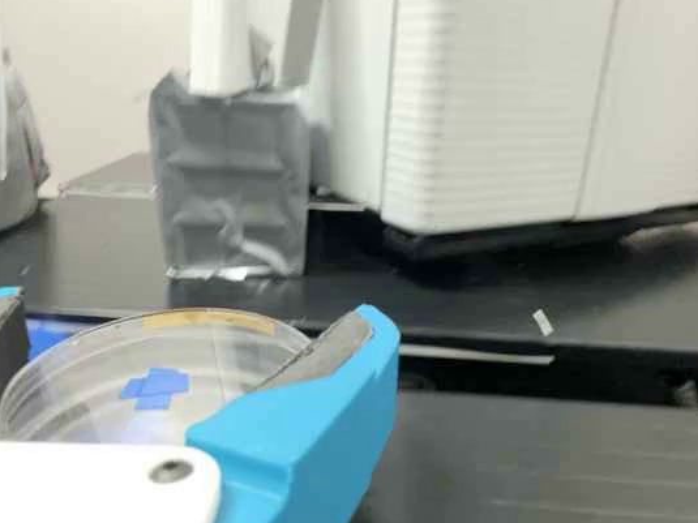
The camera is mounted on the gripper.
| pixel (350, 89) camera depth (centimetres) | 37.0 |
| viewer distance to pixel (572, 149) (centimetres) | 35.6 |
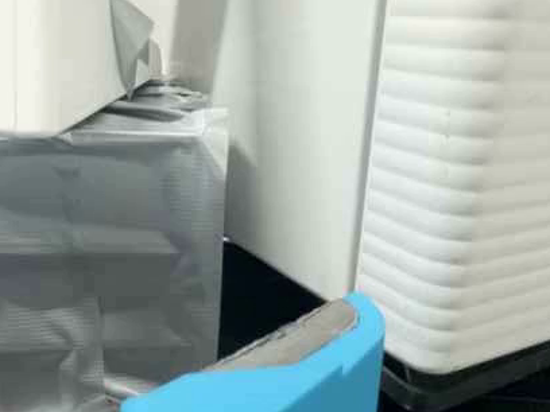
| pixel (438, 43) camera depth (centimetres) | 16.2 |
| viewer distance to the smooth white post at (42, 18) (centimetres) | 16.0 |
